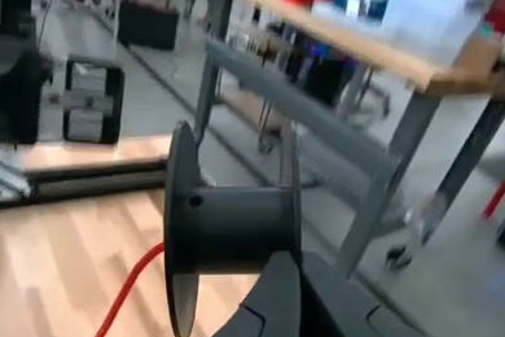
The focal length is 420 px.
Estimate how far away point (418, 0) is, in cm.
121.5
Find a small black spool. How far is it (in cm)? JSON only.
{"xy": [233, 224], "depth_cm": 13.1}
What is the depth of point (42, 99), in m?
0.250
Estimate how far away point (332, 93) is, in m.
3.462
